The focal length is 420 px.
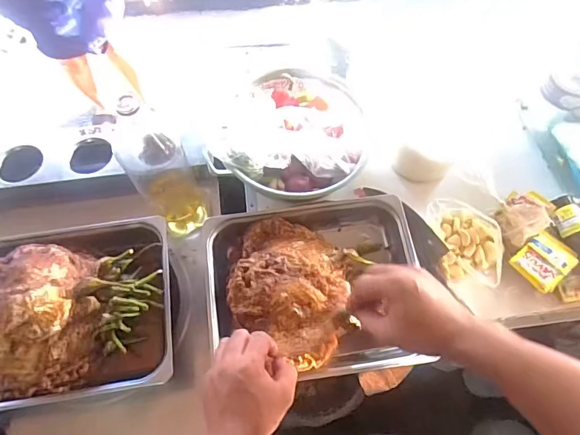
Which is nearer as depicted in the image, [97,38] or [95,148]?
[95,148]

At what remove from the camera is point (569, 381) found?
1.204 ft

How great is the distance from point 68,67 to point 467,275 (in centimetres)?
182.2

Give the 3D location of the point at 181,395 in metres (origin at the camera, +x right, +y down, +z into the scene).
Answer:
(-0.178, 0.293, 0.684)

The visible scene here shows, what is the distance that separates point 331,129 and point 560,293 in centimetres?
46.3

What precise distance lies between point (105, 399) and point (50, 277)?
0.21 metres

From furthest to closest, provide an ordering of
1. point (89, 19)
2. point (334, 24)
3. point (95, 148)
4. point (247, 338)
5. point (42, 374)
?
point (334, 24) → point (89, 19) → point (95, 148) → point (42, 374) → point (247, 338)

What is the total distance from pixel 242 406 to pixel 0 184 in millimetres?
582

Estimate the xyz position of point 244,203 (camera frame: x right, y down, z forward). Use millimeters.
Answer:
(-81, -24, 751)

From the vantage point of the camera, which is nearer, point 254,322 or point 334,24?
point 254,322

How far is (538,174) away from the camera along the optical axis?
0.81 meters

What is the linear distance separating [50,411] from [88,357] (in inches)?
4.29

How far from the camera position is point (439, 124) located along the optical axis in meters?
0.95

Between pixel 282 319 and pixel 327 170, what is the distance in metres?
0.26

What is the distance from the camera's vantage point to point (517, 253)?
68.8 centimetres

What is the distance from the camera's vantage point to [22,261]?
614 mm

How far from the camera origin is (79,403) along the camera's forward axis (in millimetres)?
641

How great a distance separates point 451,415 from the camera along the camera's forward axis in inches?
51.97

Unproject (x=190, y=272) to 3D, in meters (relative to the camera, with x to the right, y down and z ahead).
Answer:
(-0.177, 0.097, 0.736)

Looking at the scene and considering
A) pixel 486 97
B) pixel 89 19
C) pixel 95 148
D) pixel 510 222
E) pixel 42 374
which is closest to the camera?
pixel 42 374

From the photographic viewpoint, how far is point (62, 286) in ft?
1.95

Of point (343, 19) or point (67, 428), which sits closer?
point (67, 428)

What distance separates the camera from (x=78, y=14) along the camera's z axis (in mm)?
1572
